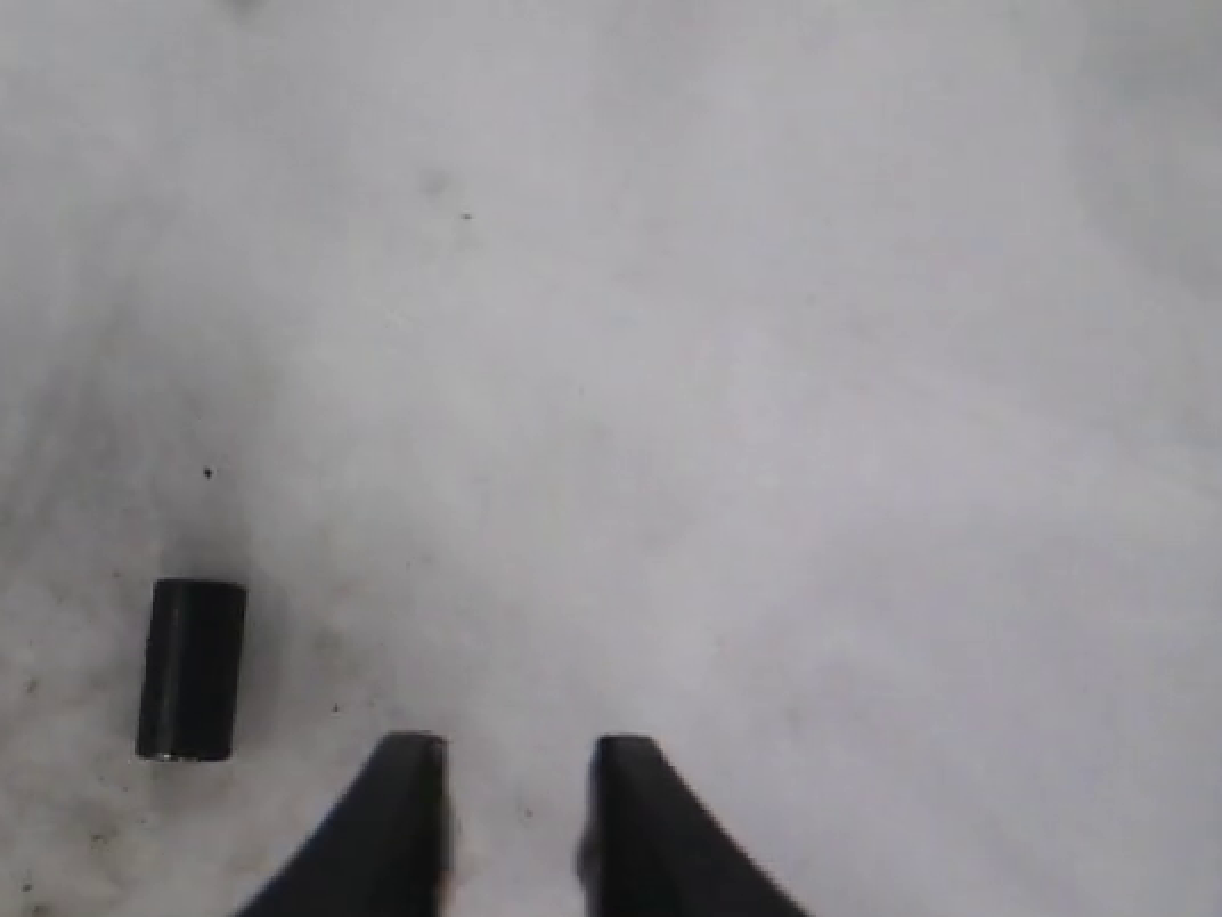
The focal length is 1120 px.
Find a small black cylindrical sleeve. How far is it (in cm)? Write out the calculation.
Location: (192, 664)
Endpoints: (182, 760), (201, 579)
Size in the image = sqrt((201 - 182)^2 + (760 - 579)^2) = 182 px
True size ≈ 3.4 cm
Depth = focal length * true size / size in the image = 1120 * 3.4 / 182 = 20.9 cm
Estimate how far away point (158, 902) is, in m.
0.215
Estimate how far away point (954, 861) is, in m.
0.253
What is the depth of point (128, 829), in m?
0.216
